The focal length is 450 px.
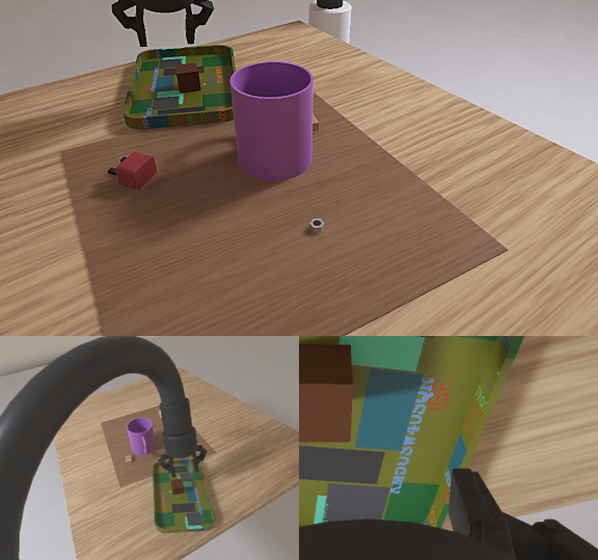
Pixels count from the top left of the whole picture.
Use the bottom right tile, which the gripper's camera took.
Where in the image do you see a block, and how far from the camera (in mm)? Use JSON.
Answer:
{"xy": [314, 393], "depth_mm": 174}

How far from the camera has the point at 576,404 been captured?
25.7cm

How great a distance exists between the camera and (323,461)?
0.243 meters

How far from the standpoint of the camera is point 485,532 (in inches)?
4.83

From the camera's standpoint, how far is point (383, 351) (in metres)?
0.203

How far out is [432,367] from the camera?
0.215 metres

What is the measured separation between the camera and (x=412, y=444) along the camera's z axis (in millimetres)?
248

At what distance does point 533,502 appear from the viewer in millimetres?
311
